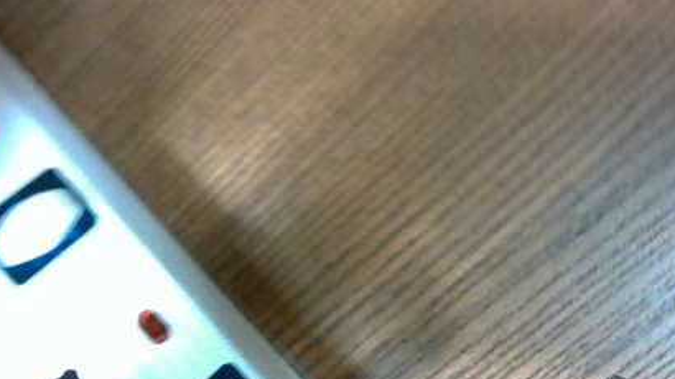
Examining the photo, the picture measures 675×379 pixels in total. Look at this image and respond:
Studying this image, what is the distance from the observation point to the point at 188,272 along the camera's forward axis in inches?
4.71

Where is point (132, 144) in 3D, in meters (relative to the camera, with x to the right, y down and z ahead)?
(-0.049, -0.011, 0.129)

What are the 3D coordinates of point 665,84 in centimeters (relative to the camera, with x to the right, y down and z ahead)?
(7.5, -2.4, 12.1)

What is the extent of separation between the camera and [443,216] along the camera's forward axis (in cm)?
12.5

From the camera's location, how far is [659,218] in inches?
4.80

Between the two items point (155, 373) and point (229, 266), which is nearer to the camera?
point (155, 373)

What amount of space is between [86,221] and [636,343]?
0.416 feet

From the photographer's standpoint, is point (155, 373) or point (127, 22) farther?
point (127, 22)

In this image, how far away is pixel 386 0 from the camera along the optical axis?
0.406 feet

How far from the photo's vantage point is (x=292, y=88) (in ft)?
0.413

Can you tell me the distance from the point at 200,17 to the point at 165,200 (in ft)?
0.144

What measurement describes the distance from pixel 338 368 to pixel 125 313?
0.166ft

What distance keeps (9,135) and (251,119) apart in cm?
5.0

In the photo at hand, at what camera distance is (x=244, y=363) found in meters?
0.111

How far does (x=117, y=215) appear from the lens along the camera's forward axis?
113 millimetres

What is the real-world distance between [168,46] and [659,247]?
124 mm

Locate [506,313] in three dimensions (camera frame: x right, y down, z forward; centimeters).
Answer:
(4.0, 3.0, 12.5)

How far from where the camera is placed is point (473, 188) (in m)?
0.124

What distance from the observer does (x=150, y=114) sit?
0.421 ft

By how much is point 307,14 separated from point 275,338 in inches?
3.03
